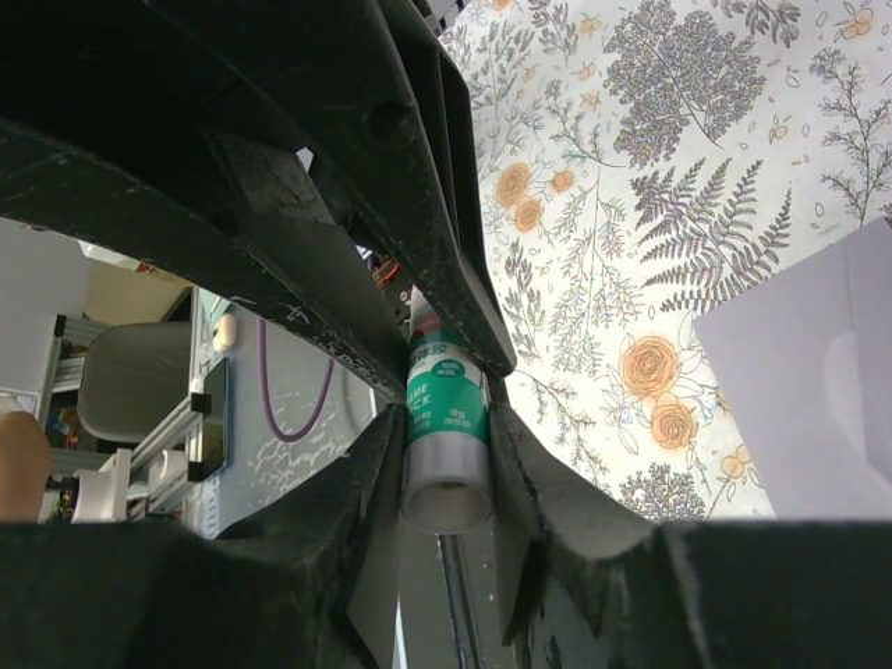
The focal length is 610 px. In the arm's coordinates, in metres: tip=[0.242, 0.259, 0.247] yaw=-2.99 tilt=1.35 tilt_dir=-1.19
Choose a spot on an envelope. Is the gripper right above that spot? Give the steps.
Envelope: pixel (882, 424)
Going straight down, the gripper lands at: (793, 497)
Gap right in the picture ≈ 0.046 m
Gap up in the picture ≈ 0.029 m
Picture right, in the arm's axes = (cos(yaw), sin(yaw)) = (cos(-2.99), sin(-2.99)) = (-0.989, -0.151)
Picture up, in the arm's axes = (-sin(yaw), cos(yaw)) = (0.151, -0.989)
Move = gap right × picture right + gap up × picture up = 0.046 × (-0.989, -0.151) + 0.029 × (0.151, -0.989) = (-0.041, -0.036) m
New position = tip + move = (0.242, 0.259) + (-0.041, -0.036) = (0.201, 0.223) m
Distance to move = √((-0.041)² + (-0.036)²) = 0.055 m
Lined up (within 0.02 m)? 0.055 ≥ 0.02, so no
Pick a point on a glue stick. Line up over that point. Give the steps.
Glue stick: pixel (448, 502)
Going straight down, the gripper lands at: (793, 497)
Gap right in the picture ≈ 0.015 m, after correcting for the viewing angle (in raw pixels, the point is left of the landing spot)
Gap up in the picture ≈ -0.023 m
Picture right, in the arm's axes = (cos(yaw), sin(yaw)) = (cos(-2.99), sin(-2.99)) = (-0.989, -0.151)
Picture up, in the arm's axes = (-sin(yaw), cos(yaw)) = (0.151, -0.989)
Move = gap right × picture right + gap up × picture up = 0.015 × (-0.989, -0.151) + (-0.023) × (0.151, -0.989) = (-0.018, 0.020) m
New position = tip + move = (0.242, 0.259) + (-0.018, 0.020) = (0.224, 0.279) m
Distance to move = √((-0.018)² + 0.020²) = 0.027 m
Lined up to begin with (within 0.02 m)? 0.027 ≥ 0.02, so no
